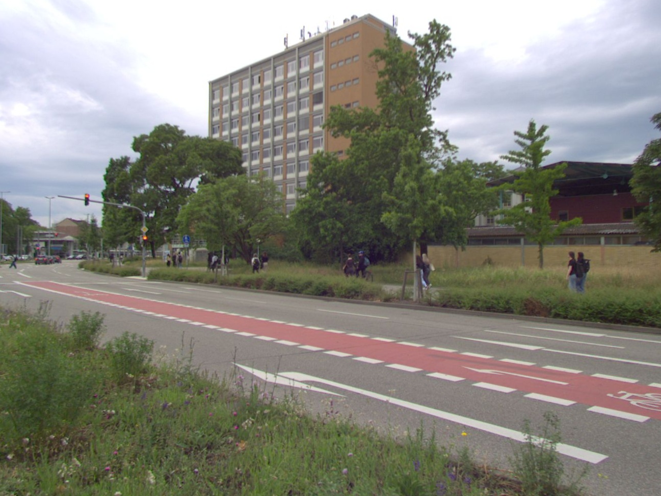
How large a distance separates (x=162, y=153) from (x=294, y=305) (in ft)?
195

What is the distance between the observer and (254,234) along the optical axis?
40404mm

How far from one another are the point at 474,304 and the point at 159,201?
61511 millimetres

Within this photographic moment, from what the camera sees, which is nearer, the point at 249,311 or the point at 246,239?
the point at 249,311

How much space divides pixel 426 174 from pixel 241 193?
25.2m

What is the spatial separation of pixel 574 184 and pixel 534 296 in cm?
5191

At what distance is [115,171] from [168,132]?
34.8 feet

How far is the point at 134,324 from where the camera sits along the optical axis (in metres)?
11.5

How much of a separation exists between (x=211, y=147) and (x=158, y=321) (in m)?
64.2

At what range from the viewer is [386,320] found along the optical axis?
13774 mm

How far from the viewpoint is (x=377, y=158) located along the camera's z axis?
31.0 m

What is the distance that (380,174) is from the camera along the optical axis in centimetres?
2968

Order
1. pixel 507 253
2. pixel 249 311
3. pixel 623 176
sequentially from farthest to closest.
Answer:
pixel 623 176, pixel 507 253, pixel 249 311

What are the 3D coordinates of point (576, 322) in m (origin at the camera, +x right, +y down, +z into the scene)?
(6.36, 1.87, 13.26)

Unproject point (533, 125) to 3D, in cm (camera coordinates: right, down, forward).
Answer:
(1031, -606, 2578)

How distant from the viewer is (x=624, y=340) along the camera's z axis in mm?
10549

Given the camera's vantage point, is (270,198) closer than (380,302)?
No

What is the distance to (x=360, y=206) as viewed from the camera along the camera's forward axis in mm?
31934

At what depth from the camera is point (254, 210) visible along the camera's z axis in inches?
1711

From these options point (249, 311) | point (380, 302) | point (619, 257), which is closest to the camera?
point (249, 311)

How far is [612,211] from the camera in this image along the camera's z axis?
177 feet

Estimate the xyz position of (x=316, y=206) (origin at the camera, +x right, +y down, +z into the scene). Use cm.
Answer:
(-85, -238, 2966)
